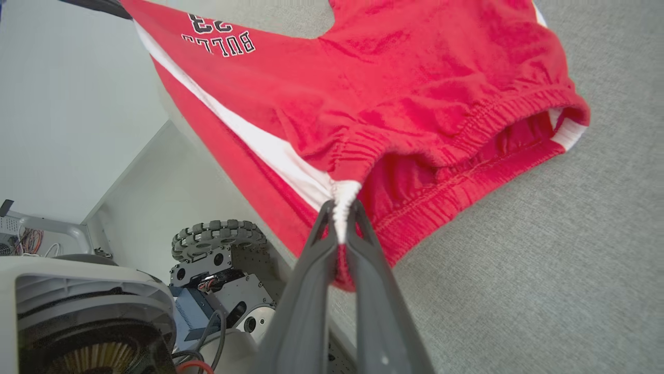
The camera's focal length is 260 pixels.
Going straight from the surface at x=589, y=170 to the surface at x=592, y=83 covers 6.7 centimetres.
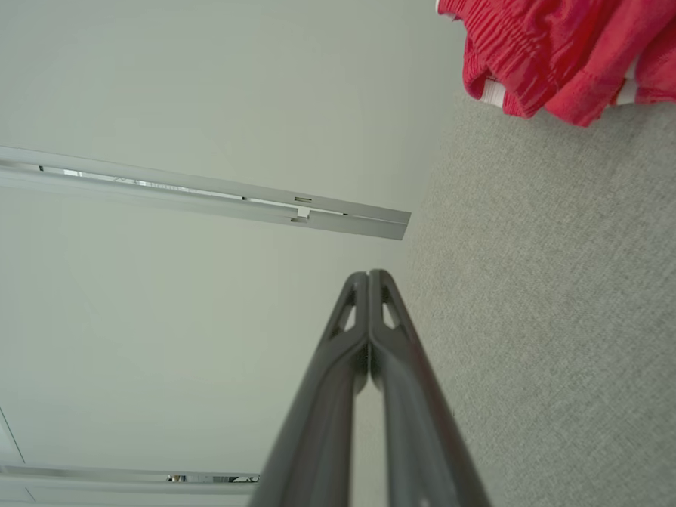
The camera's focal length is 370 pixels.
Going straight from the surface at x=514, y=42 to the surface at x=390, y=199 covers 65.1 centimetres.
